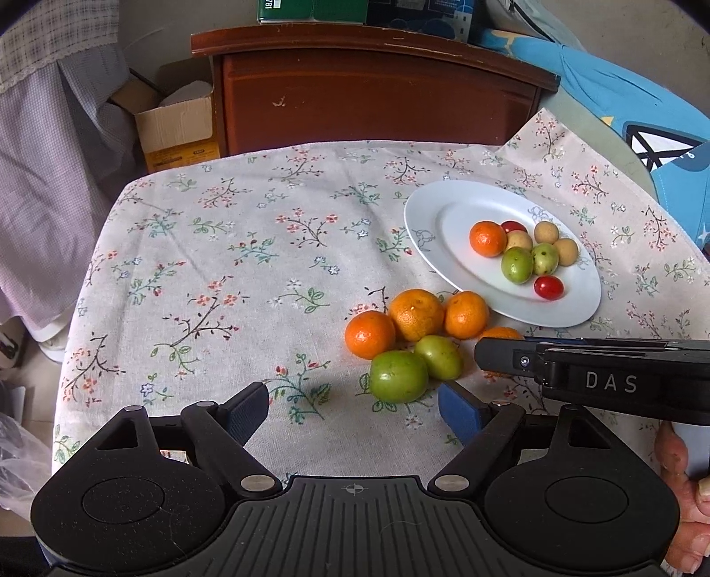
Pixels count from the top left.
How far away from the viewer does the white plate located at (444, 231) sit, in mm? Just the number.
287
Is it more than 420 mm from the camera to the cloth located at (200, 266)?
no
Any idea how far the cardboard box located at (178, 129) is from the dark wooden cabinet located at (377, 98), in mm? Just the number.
301
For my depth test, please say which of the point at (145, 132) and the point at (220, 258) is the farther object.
point at (145, 132)
